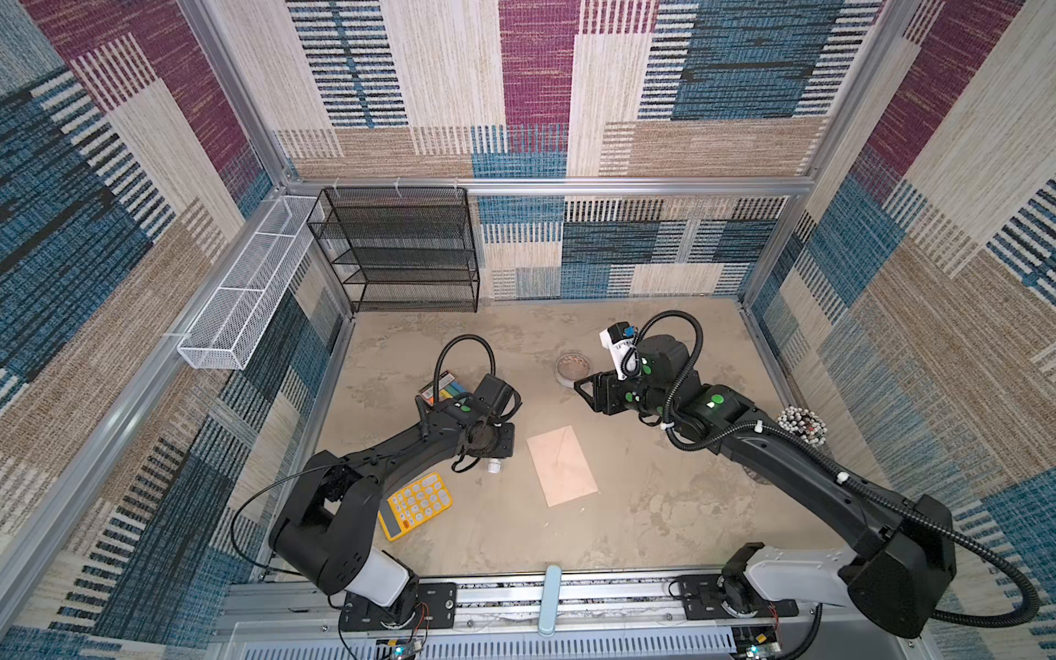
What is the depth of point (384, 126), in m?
0.86
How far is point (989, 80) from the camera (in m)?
0.59
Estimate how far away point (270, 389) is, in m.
0.90
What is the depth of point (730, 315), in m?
1.20
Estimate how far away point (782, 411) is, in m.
0.79
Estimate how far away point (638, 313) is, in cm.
120.8
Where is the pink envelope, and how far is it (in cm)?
(563, 469), 90.1 cm
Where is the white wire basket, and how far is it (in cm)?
(222, 336), 71.1 cm
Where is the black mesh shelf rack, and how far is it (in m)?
(398, 248), 1.113 m
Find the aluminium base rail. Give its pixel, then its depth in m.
(603, 616), 0.741 m
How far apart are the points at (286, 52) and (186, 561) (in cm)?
89.7
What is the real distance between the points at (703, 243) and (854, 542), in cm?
83.9
